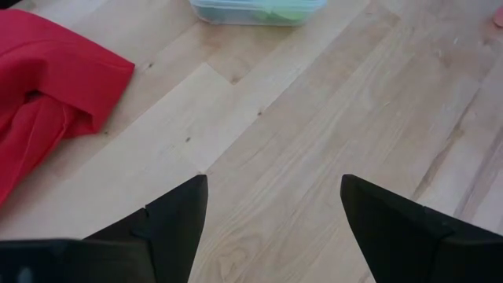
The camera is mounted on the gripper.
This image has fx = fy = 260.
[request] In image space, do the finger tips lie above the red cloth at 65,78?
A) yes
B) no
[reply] B
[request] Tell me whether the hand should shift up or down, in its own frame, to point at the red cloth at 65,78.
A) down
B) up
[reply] B
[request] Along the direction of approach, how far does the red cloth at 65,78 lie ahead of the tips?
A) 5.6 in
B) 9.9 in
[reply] A
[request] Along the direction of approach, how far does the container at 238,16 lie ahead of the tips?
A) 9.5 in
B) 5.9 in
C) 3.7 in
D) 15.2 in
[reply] A
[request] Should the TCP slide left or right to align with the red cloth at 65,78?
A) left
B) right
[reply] A
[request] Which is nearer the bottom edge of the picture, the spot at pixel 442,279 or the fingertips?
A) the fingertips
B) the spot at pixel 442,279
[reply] B
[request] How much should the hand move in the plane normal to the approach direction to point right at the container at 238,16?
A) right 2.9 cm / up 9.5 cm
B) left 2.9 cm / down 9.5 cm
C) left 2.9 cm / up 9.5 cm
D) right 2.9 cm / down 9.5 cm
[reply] C
